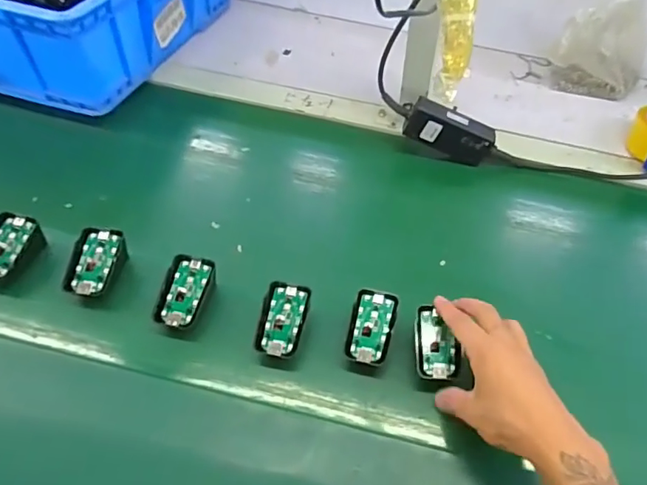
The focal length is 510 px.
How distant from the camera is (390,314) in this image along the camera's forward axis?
1.627ft

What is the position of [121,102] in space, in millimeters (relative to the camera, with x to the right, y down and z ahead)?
(-273, -195, 733)

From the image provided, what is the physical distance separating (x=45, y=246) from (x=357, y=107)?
0.424 metres

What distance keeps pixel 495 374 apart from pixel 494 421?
34mm

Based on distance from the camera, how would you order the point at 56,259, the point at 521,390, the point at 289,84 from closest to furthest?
1. the point at 521,390
2. the point at 56,259
3. the point at 289,84

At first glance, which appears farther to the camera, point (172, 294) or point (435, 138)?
point (435, 138)

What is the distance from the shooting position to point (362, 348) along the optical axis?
0.484 meters

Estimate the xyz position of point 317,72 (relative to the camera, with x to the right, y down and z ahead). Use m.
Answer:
(-0.007, -0.276, 0.814)

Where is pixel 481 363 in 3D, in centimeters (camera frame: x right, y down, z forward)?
(13.0, 9.8, 40.8)

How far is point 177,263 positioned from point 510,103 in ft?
1.781

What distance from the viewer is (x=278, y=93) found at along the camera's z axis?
0.752 metres

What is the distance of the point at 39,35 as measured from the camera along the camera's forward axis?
2.101 ft

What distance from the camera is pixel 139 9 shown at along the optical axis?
0.706 meters

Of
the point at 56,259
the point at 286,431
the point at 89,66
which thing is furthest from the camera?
the point at 89,66

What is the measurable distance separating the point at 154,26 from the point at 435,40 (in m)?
0.423

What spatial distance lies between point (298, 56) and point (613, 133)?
51.1 cm

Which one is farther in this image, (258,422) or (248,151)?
(248,151)

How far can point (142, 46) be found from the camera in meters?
0.736

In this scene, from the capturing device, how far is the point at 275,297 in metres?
0.507

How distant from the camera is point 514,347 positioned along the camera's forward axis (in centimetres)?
42.5

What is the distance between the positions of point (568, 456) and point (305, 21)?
819 mm

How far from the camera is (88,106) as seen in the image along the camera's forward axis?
70.3 cm

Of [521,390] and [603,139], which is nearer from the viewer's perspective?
[521,390]
